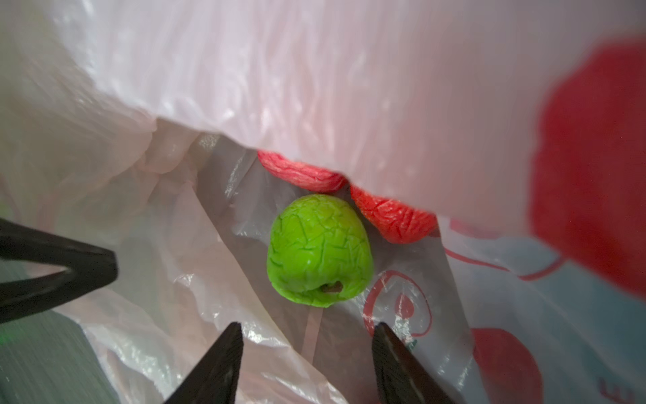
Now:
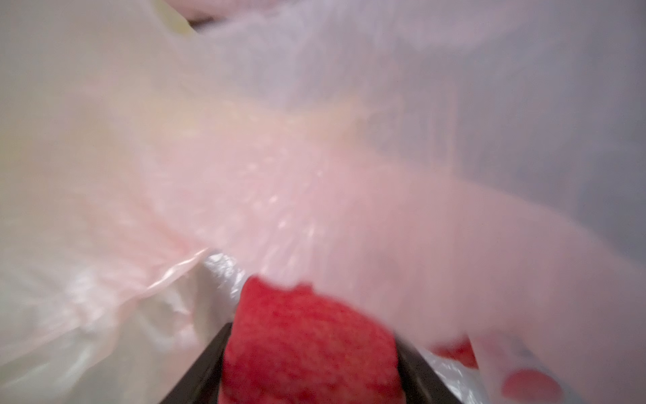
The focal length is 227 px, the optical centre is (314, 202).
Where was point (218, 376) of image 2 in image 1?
on the gripper
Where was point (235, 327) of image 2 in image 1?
moved
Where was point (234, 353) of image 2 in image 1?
moved
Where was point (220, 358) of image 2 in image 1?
on the gripper
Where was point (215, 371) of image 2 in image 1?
on the gripper
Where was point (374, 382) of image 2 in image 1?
moved
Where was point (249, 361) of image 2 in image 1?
moved
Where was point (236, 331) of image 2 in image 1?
moved
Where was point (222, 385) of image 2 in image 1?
on the gripper
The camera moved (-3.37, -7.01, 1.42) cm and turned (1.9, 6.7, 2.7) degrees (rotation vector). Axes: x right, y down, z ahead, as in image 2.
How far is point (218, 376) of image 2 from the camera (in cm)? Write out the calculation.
Same point in image 1: it moves with the camera, so can't triangulate
Estimated depth ≈ 6.5 cm
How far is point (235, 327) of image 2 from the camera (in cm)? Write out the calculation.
Same point in image 1: it moved, so can't triangulate
Estimated depth ≈ 7.3 cm
